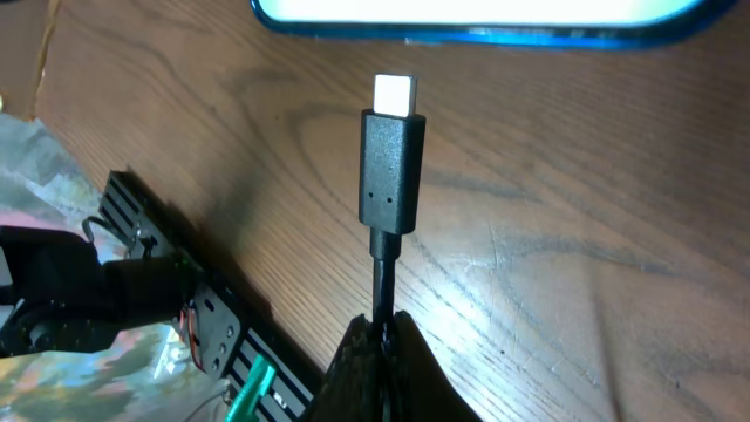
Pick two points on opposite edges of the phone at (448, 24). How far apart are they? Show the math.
Real size: about 32.6 cm
Edges: (264, 24), (708, 24)
Size in the image = 708 - 264 = 444 px
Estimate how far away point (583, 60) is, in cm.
21.6
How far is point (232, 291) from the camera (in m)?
0.355
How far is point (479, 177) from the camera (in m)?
0.244
